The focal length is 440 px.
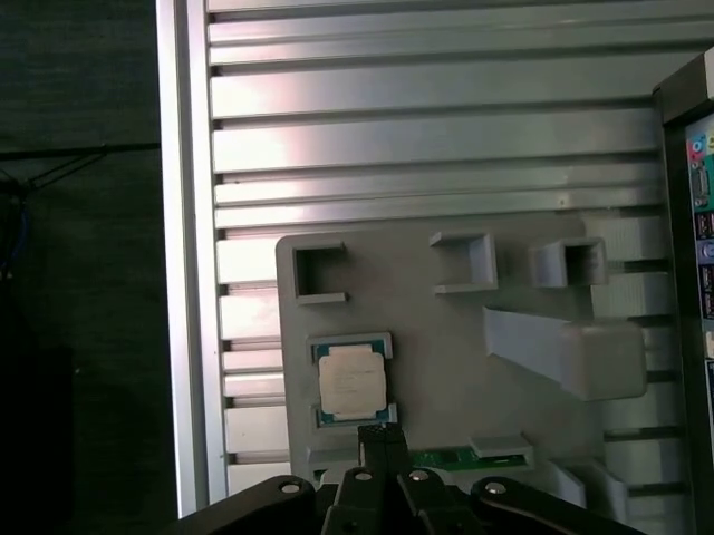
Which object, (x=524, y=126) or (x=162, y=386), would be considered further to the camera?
(x=162, y=386)

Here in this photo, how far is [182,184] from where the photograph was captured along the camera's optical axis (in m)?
0.32

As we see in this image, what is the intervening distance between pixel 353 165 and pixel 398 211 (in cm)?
4.6

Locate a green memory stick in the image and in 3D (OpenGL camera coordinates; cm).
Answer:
(463, 457), at (7.2, -12.2, -29.0)

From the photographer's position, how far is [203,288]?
316 mm

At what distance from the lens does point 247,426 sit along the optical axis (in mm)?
312

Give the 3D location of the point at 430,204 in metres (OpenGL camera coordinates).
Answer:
(0.054, 0.048, -0.317)

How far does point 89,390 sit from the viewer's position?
1.14 metres

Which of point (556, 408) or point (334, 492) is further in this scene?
point (556, 408)

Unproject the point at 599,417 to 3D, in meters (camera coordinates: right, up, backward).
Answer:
(0.171, -0.102, -0.306)

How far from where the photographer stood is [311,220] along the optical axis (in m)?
0.32

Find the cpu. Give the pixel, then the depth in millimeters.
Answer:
(354, 382), 291 millimeters

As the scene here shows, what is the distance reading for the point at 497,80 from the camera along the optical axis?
1.046 ft

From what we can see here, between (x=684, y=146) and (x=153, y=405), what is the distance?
120.7 centimetres

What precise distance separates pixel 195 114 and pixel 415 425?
0.27 meters

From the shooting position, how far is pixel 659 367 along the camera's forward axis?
12.30 inches

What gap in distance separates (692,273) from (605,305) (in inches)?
2.27

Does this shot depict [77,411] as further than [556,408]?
Yes

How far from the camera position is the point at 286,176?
1.044ft
